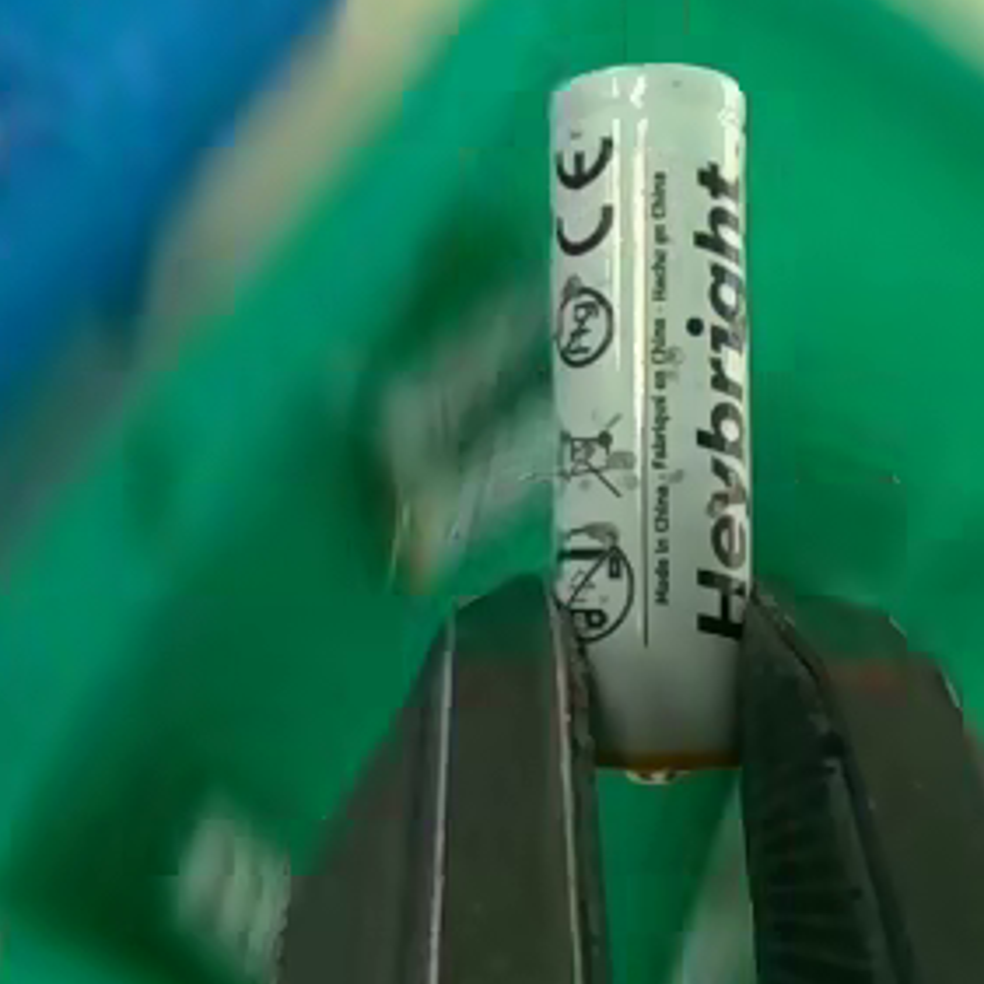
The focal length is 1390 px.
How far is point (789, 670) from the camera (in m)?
0.078
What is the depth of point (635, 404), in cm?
9.7
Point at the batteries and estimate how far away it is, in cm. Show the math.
Location: (642, 386)
Edges: (646, 64), (657, 775)
Apparent size = sqrt((657 - 646)^2 + (775 - 64)^2) = 711 px
Actual size: about 5.2 cm
Distance = focal length * actual size / apparent size = 1390 * 5.2 / 711 = 10.2 cm
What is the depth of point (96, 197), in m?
0.139
